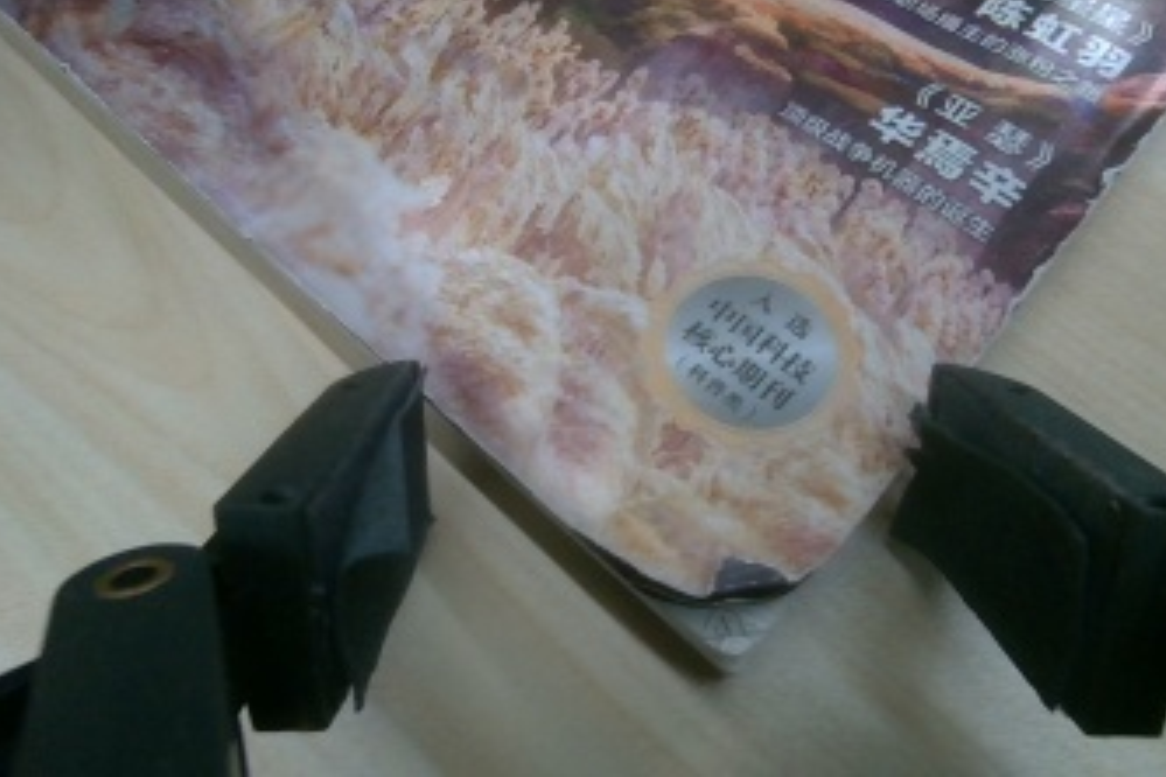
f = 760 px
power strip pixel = not visible
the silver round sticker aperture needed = 2.7 centimeters
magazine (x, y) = (684, 411)
